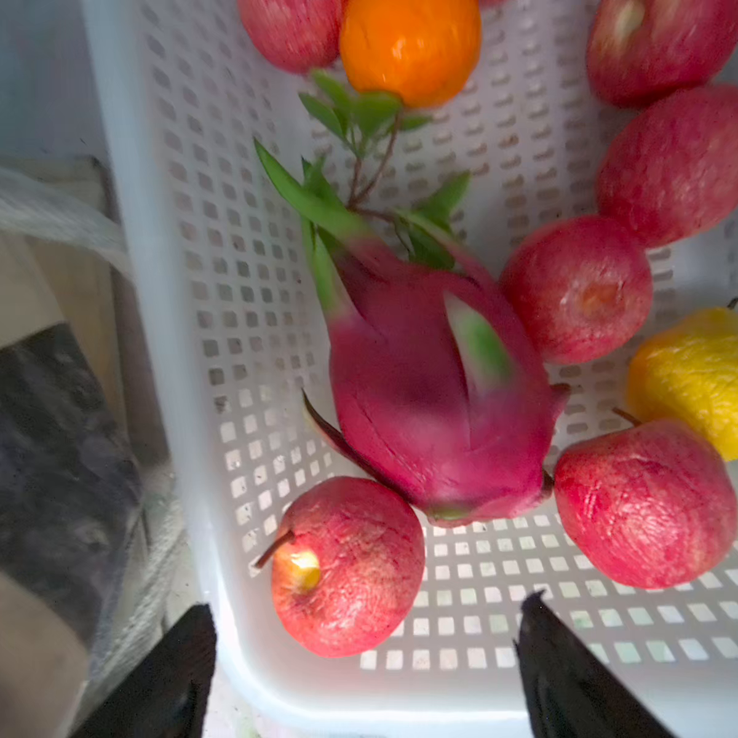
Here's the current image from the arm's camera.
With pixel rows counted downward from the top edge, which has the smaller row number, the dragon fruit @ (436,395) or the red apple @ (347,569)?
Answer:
the dragon fruit
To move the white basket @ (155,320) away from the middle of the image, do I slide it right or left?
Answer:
left
